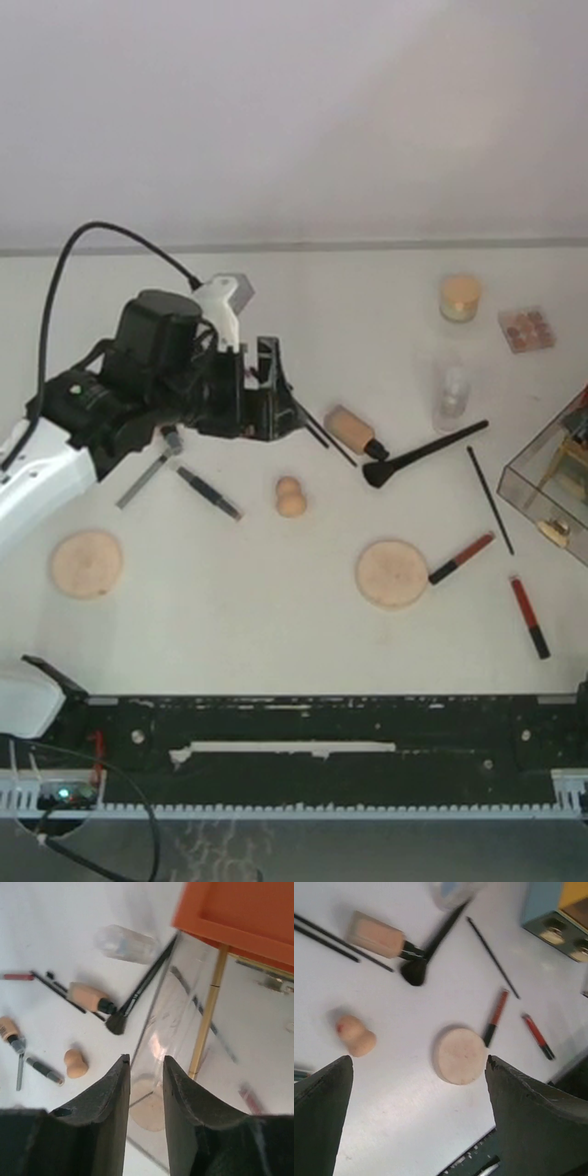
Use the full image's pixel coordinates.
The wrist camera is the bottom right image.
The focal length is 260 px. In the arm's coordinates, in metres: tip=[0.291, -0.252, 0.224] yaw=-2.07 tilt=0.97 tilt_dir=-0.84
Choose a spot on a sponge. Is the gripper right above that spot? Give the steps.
Sponge: at (356, 1037)
Where the gripper would land: (354, 1046)
Gap right in the image ≈ 0.003 m
Gap up in the image ≈ 0.011 m
Image right, in the arm's axes = (cos(yaw), sin(yaw)) = (cos(-2.07), sin(-2.07)) = (-0.479, -0.878)
Image up, in the arm's axes = (-sin(yaw), cos(yaw)) = (0.878, -0.479)
Move = gap right × image right + gap up × image up = 0.003 × (-0.479, -0.878) + 0.011 × (0.878, -0.479) = (0.008, -0.008) m
Target = tip + move = (0.291, -0.252) + (0.008, -0.008) = (0.299, -0.260) m
Distance to move = √(0.008² + (-0.008)²) = 0.011 m
Lined up (within 0.02 m)? 0.011 < 0.02, so yes
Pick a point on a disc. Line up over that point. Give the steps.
Disc: at (459, 1056)
Where the gripper would land: (354, 1046)
Gap right in the image ≈ 0.161 m
Gap up in the image ≈ -0.020 m
Image right, in the arm's axes = (cos(yaw), sin(yaw)) = (cos(-2.07), sin(-2.07)) = (-0.479, -0.878)
Image up, in the arm's axes = (-sin(yaw), cos(yaw)) = (0.878, -0.479)
Move = gap right × image right + gap up × image up = 0.161 × (-0.479, -0.878) + (-0.020) × (0.878, -0.479) = (-0.095, -0.132) m
Target = tip + move = (0.291, -0.252) + (-0.095, -0.132) = (0.196, -0.384) m
Distance to move = √((-0.095)² + (-0.132)²) = 0.163 m
Lined up already (within 0.02 m)? 0.163 ≥ 0.02, so no
